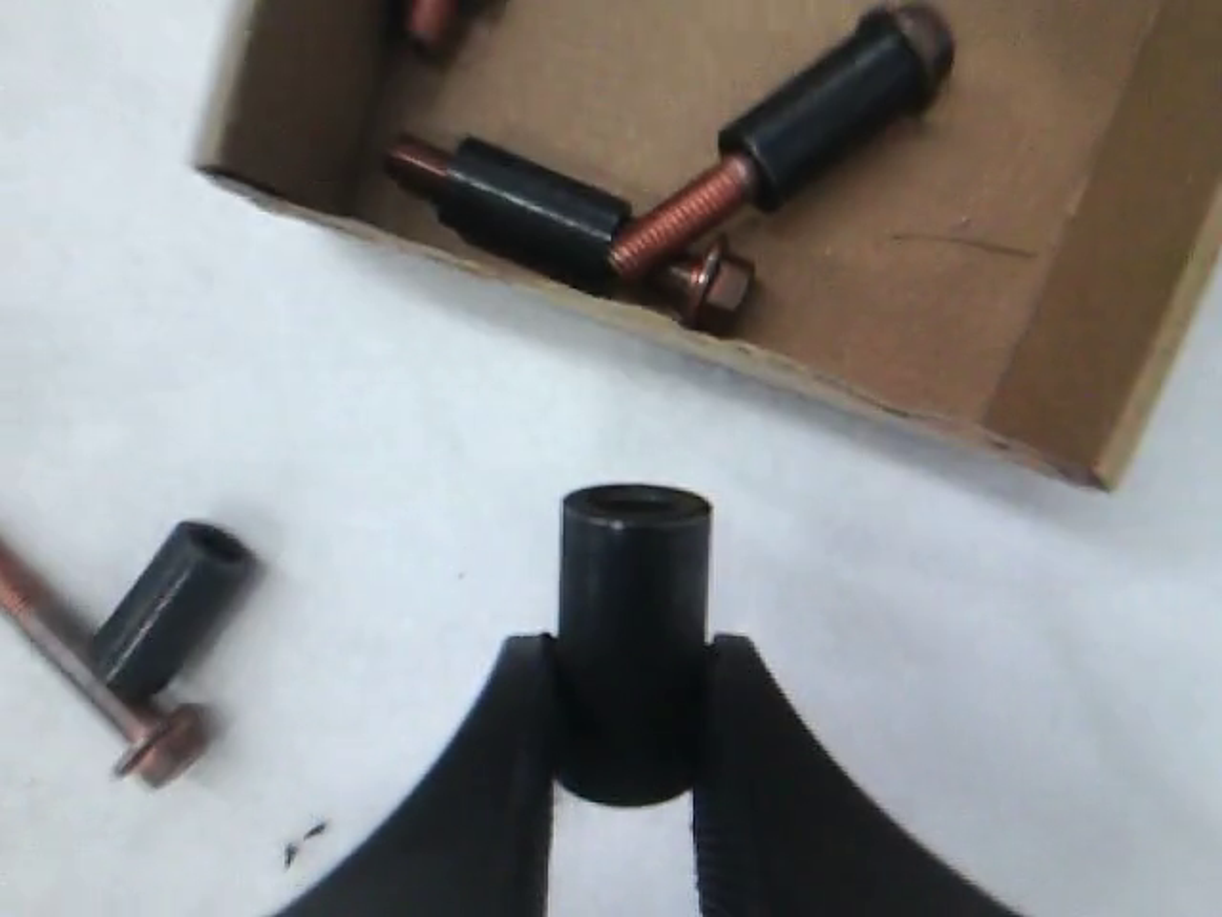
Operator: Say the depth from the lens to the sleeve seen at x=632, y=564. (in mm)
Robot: 106
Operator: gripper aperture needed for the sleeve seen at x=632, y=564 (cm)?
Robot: 1.8
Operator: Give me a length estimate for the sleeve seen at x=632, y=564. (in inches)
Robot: 1.5
